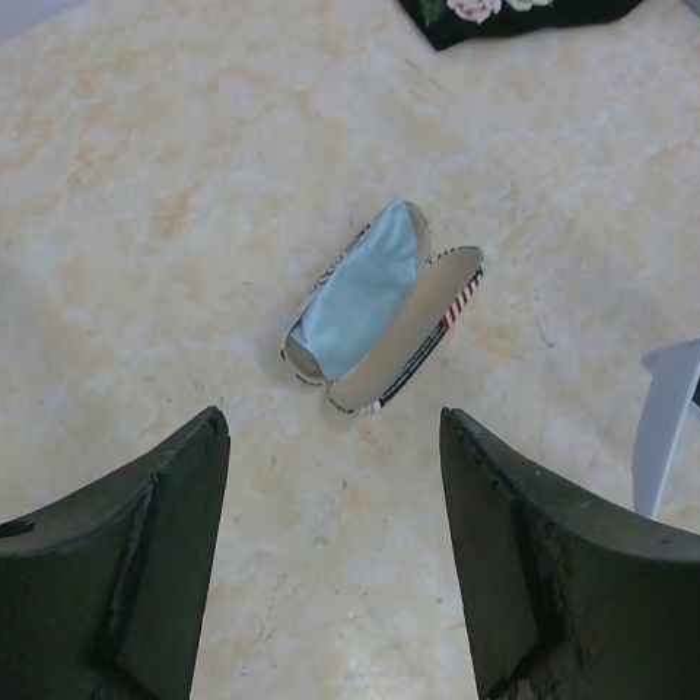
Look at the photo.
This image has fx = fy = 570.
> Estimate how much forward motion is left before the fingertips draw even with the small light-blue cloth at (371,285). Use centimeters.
22.7 centimeters from the fingertips.
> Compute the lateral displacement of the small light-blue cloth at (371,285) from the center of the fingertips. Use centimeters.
2.6 centimeters to the right.
